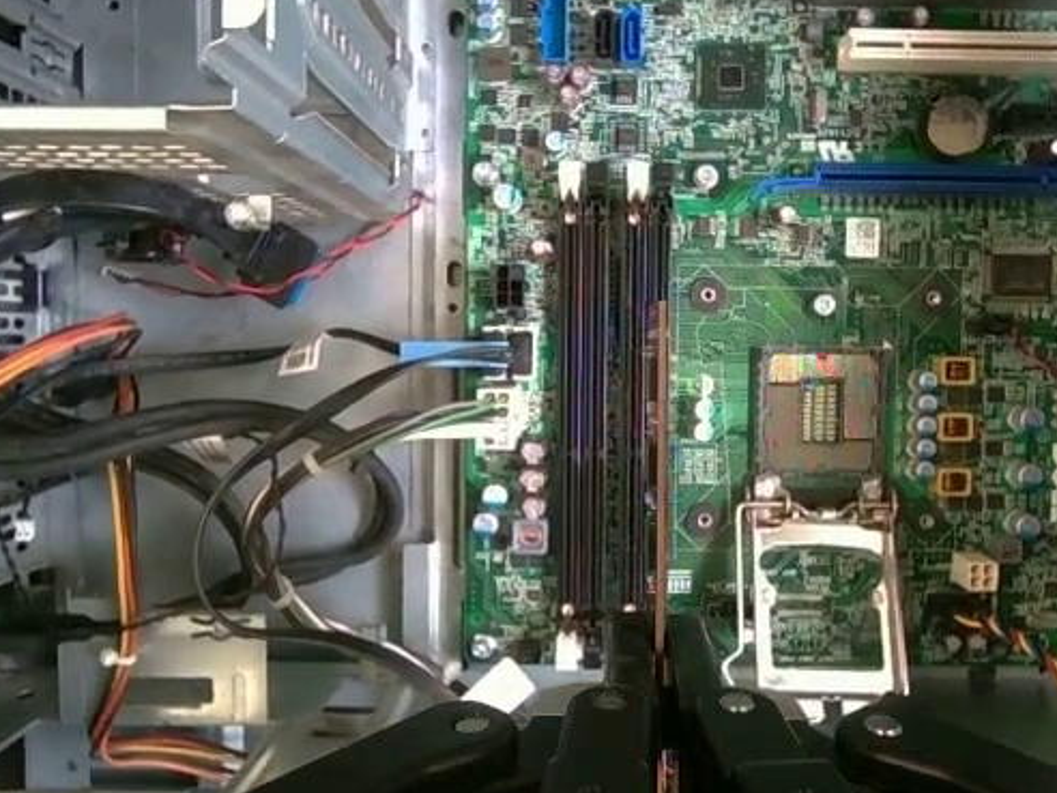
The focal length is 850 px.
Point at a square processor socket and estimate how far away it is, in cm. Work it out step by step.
Pixel: (819, 413)
Edges: (819, 351), (819, 476)
Size in the image = 476 − 351 = 125 px
Physical size ≈ 4.1 cm
Depth = focal length × physical size / size in the image = 850 × 4.1 / 125 = 27.9 cm
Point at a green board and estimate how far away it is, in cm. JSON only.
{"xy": [905, 282], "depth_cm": 28.3}
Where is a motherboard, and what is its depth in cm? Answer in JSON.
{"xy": [815, 196], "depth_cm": 28.1}
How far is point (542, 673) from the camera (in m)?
0.283
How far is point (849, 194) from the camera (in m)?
0.281
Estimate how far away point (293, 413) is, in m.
0.258
